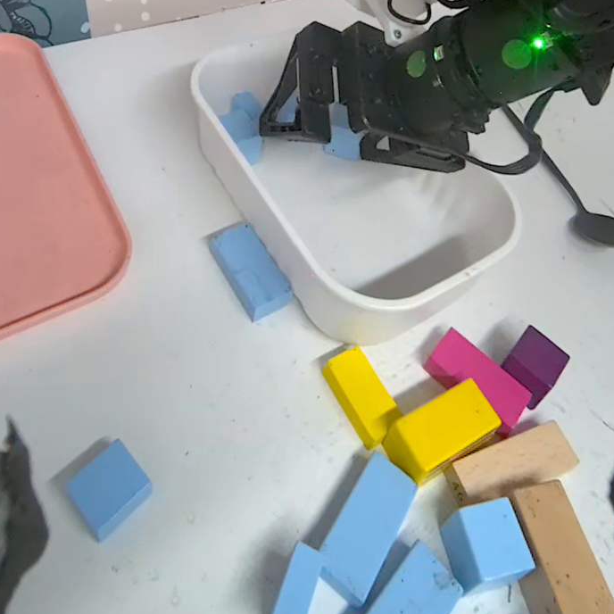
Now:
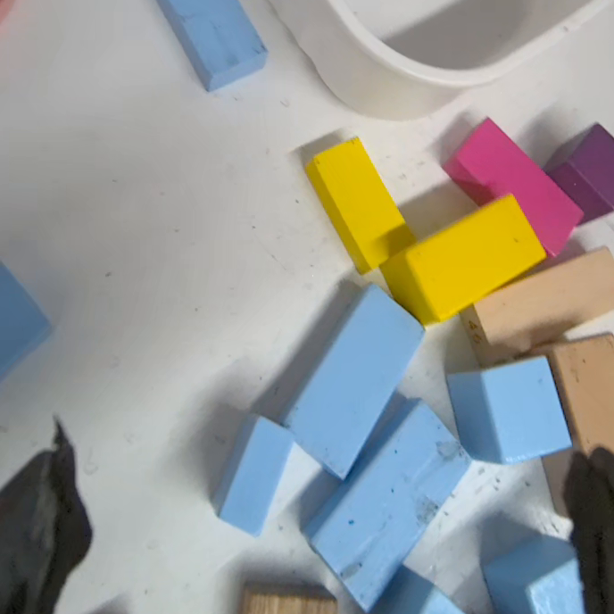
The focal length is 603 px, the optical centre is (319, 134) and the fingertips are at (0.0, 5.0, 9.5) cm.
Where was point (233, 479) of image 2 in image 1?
[277, 599]
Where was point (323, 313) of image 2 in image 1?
[342, 480]
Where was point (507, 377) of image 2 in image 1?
[478, 512]
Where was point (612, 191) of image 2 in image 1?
[548, 374]
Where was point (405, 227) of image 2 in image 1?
[396, 408]
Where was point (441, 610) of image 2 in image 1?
out of view
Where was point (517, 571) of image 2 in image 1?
out of view
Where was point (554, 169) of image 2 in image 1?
[506, 362]
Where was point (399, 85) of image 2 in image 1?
[369, 315]
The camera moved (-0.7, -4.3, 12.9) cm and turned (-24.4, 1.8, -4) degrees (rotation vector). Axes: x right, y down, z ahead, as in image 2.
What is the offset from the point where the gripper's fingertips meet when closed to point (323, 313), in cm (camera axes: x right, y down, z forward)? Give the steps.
Match in image 1: (342, 480)
Lens distortion: small, but non-square pixels can throw off triangulation
Depth ≈ 24.4 cm
Right of the camera ≈ 0.2 cm
Down from the camera ≈ 6.8 cm
Offset = (right, down, depth) − fingertips = (0.2, 6.8, 24.4) − (0.0, 5.0, 9.5) = (0.2, 1.8, 14.9) cm
Between the fingers? no
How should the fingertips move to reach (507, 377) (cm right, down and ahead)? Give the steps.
Match in image 1: (478, 512)
Lens distortion: small, but non-square pixels can throw off triangulation
Depth ≈ 22.2 cm
Right of the camera ≈ 6.9 cm
Down from the camera ≈ 8.4 cm
Offset = (right, down, depth) − fingertips = (6.9, 8.4, 22.2) − (0.0, 5.0, 9.5) = (6.9, 3.4, 12.7) cm
Between the fingers? no
